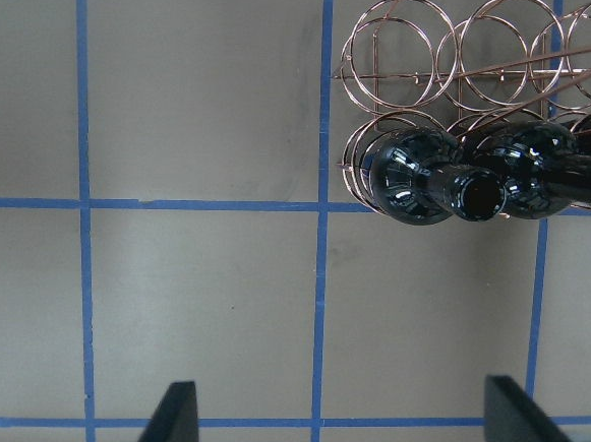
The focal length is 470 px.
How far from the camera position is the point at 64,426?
51.9 cm

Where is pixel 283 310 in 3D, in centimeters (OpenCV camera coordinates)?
(-1.3, 9.6, 50.9)

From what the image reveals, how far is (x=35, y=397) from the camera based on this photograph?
1.687ft

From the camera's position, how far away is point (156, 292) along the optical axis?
1.651ft

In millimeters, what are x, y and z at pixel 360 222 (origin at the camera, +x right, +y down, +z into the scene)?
(69, 1, 500)

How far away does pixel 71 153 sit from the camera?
1.584ft

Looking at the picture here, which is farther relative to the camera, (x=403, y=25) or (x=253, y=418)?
(x=253, y=418)

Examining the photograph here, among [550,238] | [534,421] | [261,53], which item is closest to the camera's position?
[534,421]

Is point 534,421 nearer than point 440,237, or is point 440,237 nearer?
point 534,421

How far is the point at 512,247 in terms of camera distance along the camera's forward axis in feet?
1.666

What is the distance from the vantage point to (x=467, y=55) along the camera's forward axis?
481 millimetres

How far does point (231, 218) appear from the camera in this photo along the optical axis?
495 mm

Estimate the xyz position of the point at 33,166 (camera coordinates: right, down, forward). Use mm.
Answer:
(-267, -56, 483)

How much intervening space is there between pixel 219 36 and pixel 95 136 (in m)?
0.161

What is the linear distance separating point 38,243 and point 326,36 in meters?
0.364

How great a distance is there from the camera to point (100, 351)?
0.509 metres

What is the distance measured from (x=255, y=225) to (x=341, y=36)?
0.212m

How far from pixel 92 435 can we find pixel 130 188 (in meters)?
0.275

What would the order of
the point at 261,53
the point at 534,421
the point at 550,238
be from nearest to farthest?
the point at 534,421 → the point at 261,53 → the point at 550,238

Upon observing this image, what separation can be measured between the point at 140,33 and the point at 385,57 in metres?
0.246

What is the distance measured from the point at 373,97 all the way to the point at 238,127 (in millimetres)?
139

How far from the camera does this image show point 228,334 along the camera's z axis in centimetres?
51.1

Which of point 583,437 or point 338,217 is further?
point 583,437
